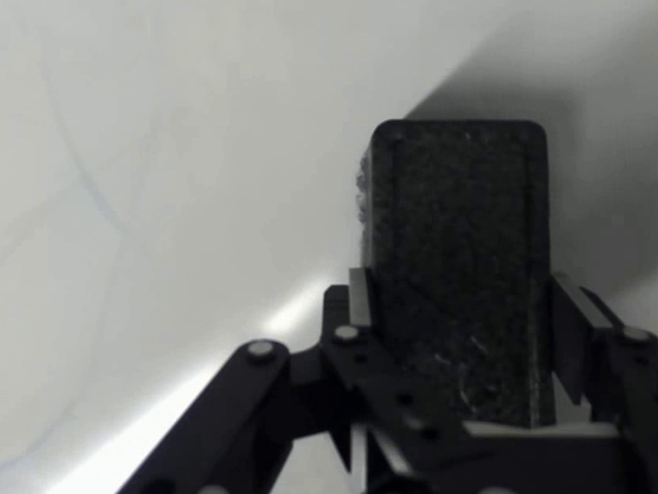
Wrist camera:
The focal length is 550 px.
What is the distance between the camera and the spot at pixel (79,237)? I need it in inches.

8.2 inches

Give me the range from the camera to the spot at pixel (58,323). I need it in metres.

0.213 metres

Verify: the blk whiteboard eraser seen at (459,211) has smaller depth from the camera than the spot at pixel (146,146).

Yes

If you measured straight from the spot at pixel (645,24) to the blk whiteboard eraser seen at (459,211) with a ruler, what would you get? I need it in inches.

3.5 inches

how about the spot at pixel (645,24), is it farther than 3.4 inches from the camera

Yes

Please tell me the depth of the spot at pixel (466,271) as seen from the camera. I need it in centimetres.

15.3 centimetres

